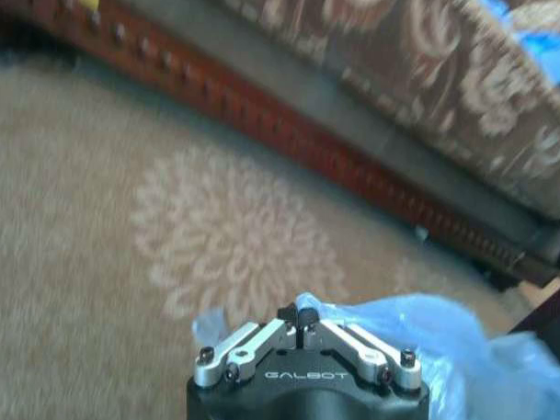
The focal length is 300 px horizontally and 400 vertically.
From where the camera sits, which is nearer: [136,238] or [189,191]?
[136,238]

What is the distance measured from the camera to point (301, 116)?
659mm

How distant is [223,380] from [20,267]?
357mm

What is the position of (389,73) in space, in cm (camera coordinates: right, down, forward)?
(20.1, -18.7, 55.0)

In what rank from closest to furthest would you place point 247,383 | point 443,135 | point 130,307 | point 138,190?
point 247,383 → point 130,307 → point 138,190 → point 443,135

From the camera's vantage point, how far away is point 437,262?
1.02 m

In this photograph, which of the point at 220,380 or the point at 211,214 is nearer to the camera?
the point at 220,380

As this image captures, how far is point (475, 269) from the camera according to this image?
1177mm

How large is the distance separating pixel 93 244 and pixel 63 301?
7.7 centimetres

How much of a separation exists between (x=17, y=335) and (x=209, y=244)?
0.875 ft

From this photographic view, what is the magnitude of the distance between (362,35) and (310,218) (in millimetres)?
343

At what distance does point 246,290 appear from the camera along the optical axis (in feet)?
1.66

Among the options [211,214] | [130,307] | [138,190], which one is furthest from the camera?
[211,214]

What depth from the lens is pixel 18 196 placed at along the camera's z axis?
39.5 cm

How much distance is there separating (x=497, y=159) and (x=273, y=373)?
772 millimetres

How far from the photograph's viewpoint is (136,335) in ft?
1.22

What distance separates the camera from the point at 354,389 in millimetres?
114

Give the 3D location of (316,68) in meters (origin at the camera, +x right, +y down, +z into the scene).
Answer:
(0.075, -0.216, 0.612)

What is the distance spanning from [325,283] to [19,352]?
19.08 inches

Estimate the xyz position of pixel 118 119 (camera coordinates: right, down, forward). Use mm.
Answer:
(-319, -133, 593)

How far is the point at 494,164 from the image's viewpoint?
696 millimetres

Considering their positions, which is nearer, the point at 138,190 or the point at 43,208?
the point at 43,208

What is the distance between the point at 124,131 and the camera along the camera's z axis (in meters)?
0.58
